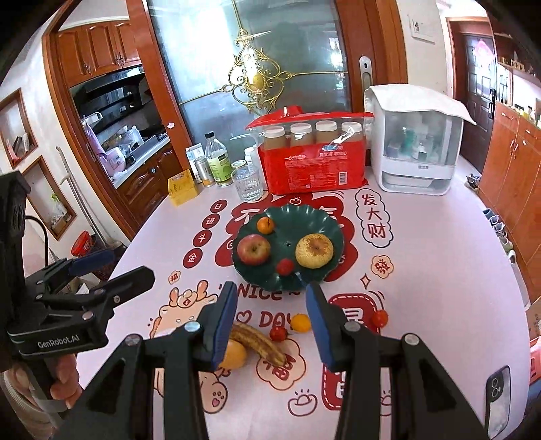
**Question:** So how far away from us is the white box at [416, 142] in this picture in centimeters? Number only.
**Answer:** 40.0

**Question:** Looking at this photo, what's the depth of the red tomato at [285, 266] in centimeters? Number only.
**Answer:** 38.5

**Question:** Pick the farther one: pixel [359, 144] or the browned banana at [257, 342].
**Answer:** pixel [359, 144]

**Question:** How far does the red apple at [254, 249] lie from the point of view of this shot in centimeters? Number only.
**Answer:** 40.5

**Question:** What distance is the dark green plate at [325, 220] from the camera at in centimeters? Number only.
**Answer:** 46.5

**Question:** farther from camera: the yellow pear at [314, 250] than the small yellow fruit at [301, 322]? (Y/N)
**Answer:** Y

